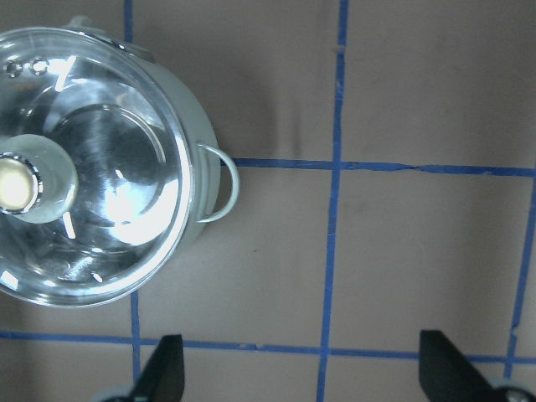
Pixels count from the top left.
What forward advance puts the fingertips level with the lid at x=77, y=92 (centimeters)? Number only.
24.5
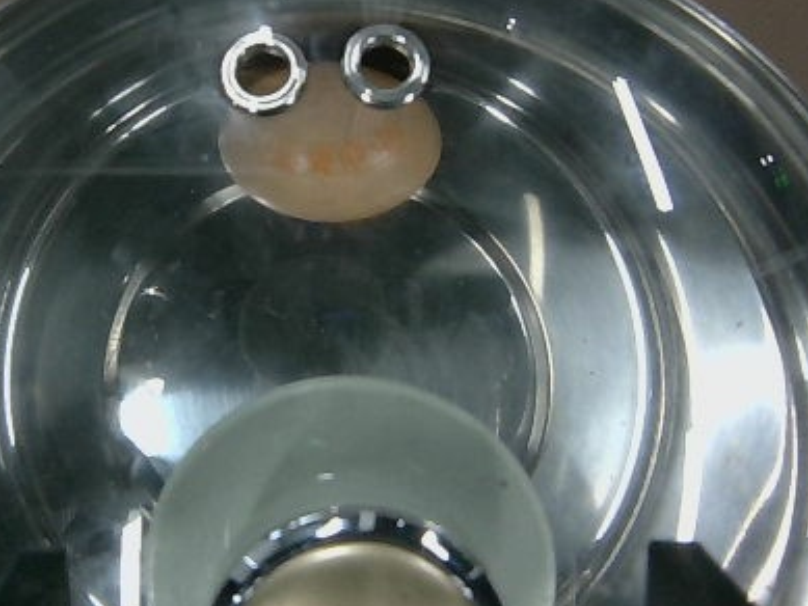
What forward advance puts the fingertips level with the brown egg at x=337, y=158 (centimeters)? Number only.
9.7
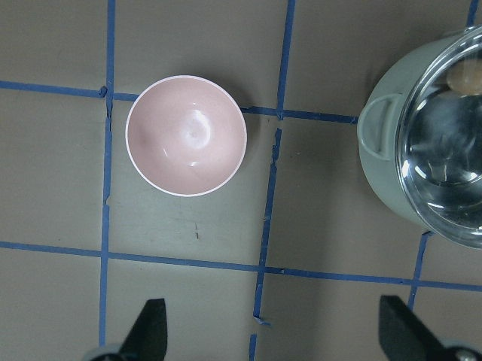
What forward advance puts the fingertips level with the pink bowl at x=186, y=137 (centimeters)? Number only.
33.9
